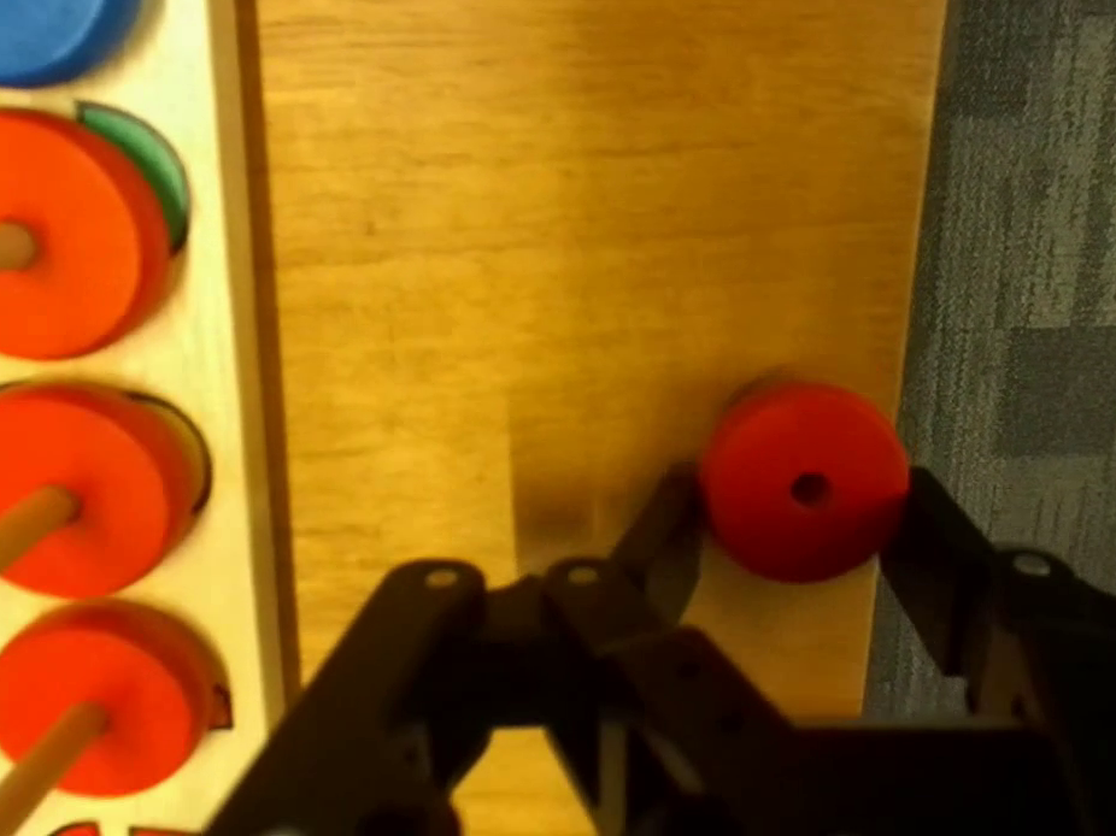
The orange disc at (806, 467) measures 1.4 in across.
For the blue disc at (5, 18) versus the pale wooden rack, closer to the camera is the blue disc.
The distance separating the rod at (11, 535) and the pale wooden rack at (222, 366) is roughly 1.5 in.
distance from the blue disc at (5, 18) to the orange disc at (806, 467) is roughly 5.2 in
